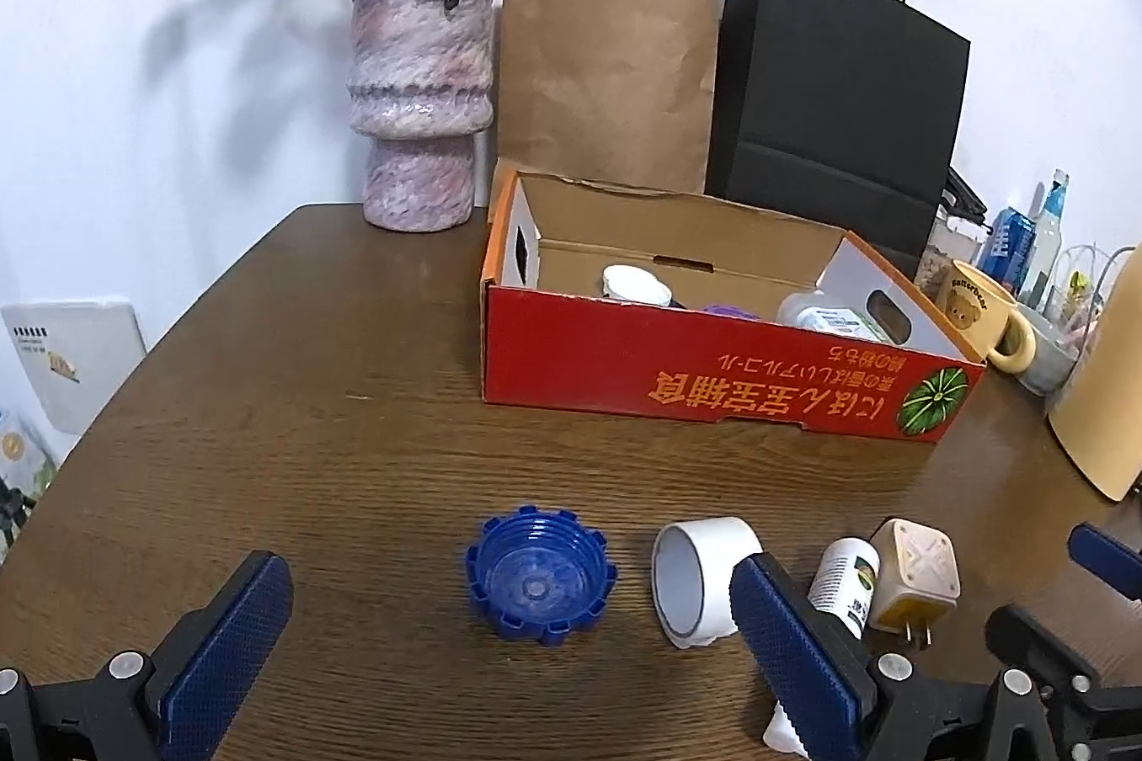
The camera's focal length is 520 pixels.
- If you convert top-origin pixel y to y-up coordinates using y' = height - y, which has the larger y', the pink vase or the white cap at (622, 284)?
- The pink vase
- If the white cap at (622, 284) were pushed toward the right edge of the photo, would it get horizontally farther from the pink vase?
- Yes
- To make the pink vase's bounding box enclose the white cap at (622, 284) as well, do you extend it on the right or left side?
- Right
- Suppose the image is rotated 180 degrees. Which of the blue lid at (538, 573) or the pink vase would end up nearer the top edge?
- The blue lid
- Assuming identical actual sizes, which would cover more pixels: the blue lid or the white cap at (622, 284)?
- The blue lid
